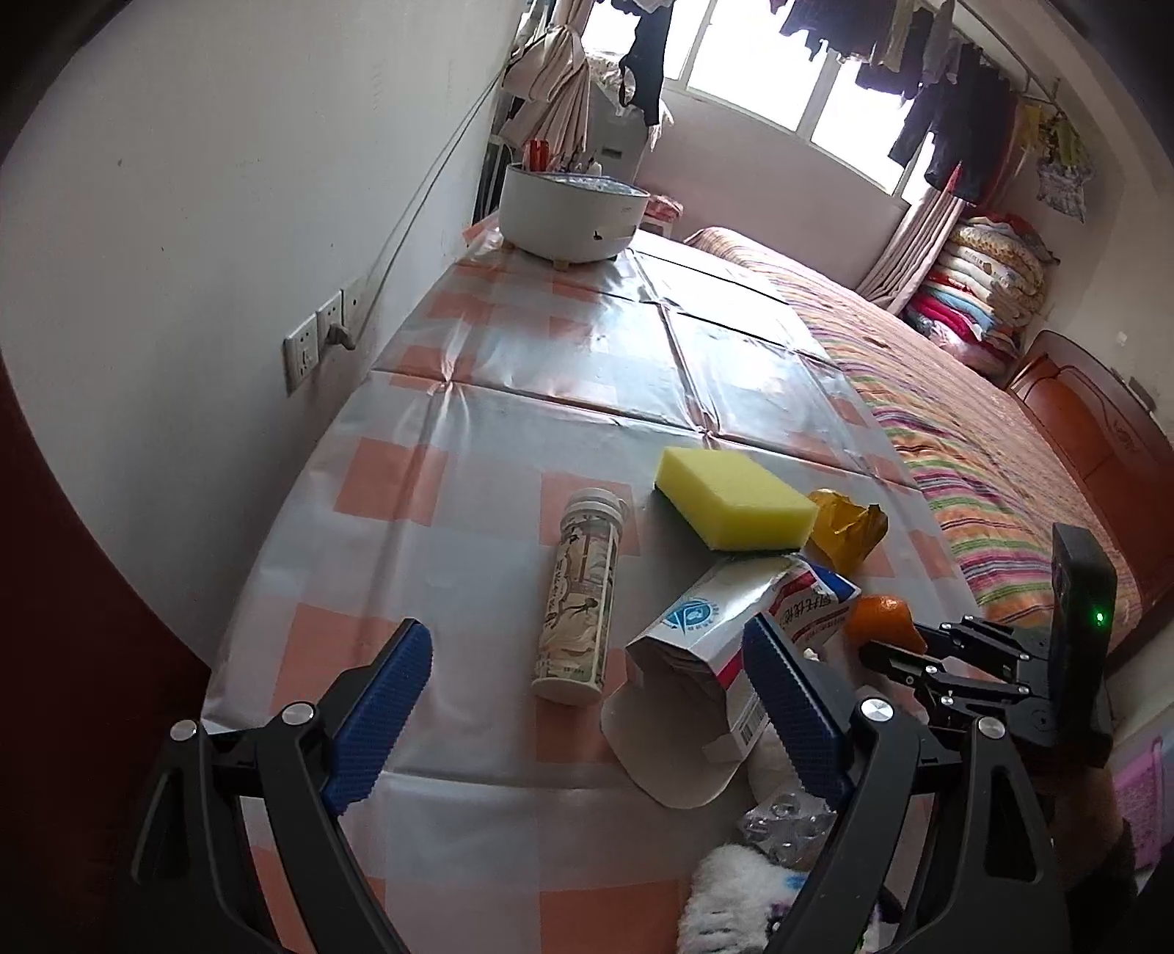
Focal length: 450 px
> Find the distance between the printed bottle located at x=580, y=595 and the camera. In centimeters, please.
18.5 centimeters
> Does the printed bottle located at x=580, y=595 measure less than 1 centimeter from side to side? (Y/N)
N
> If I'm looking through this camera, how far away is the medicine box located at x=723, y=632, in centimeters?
16.3 centimeters
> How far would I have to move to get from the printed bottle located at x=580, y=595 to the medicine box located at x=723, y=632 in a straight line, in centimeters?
6.1 centimeters
